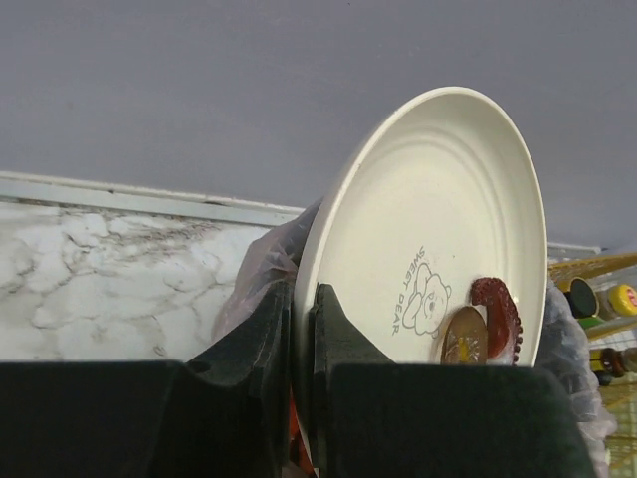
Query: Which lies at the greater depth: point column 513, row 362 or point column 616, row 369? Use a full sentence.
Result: Comparing point column 616, row 369 and point column 513, row 362, the more distant object is point column 616, row 369.
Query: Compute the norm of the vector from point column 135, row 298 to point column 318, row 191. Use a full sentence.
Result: distance from point column 135, row 298 to point column 318, row 191 is roughly 9.8 inches
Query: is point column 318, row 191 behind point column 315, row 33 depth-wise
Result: Yes.
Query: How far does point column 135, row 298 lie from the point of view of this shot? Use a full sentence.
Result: Along the camera's viewing axis, point column 135, row 298 is 16.6 inches out.
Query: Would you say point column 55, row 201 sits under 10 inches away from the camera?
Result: No.
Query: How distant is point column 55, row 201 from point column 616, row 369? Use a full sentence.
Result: A string stretched from point column 616, row 369 to point column 55, row 201 would measure 26.7 inches.
